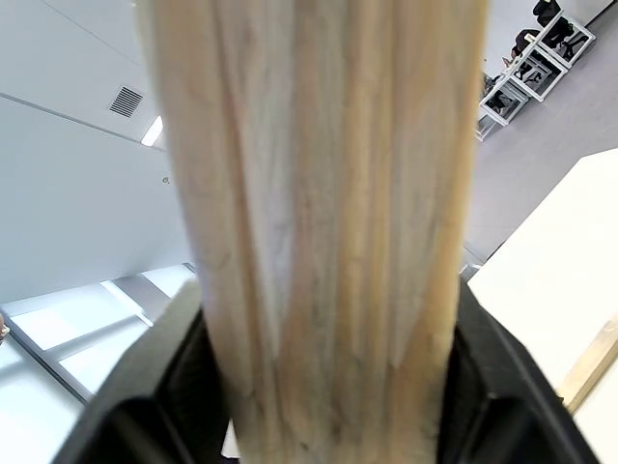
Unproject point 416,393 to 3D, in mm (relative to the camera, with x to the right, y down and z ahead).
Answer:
(21, 31, 62)

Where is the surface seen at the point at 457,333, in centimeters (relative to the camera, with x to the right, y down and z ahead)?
(2.9, 1.8, 6.1)

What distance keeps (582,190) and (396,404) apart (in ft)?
2.269

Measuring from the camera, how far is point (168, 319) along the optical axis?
2.55 inches

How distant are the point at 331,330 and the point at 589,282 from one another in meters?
0.489

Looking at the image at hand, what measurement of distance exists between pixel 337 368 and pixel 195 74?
60mm

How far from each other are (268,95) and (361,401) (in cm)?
6.3

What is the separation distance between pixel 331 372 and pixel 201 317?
0.100ft

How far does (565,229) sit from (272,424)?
25.05 inches

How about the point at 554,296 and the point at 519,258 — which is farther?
the point at 519,258

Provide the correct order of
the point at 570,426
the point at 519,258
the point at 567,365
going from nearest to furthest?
the point at 570,426, the point at 567,365, the point at 519,258

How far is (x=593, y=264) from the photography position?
1.328 feet

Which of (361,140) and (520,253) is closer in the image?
(361,140)

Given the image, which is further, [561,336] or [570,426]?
[561,336]

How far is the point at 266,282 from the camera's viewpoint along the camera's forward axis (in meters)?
0.057

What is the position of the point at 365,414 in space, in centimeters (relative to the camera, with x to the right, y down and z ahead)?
(1.0, 3.7, 6.4)

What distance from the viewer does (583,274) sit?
1.344ft

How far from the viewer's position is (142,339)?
61mm

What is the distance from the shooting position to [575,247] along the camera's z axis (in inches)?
18.05

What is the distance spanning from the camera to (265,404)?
0.065 meters

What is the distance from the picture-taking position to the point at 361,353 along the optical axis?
6.0cm

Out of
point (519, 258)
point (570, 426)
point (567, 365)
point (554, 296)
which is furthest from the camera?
point (519, 258)

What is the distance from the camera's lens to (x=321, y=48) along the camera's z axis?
0.153 feet
